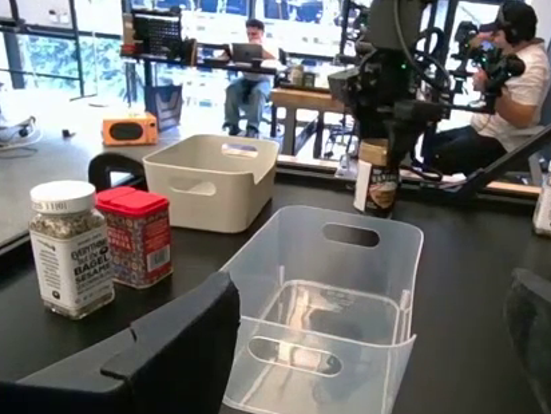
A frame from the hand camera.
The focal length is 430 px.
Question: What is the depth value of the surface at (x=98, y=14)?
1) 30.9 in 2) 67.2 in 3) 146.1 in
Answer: 3)

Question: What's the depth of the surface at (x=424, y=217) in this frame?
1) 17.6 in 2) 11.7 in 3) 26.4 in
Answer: 3)

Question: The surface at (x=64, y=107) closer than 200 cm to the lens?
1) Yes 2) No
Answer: 2)

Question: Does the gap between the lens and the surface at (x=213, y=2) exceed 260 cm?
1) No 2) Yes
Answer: 2)

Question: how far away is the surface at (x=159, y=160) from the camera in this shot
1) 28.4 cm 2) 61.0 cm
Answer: 2)

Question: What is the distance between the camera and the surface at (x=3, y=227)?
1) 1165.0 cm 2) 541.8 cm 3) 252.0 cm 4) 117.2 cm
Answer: 3)

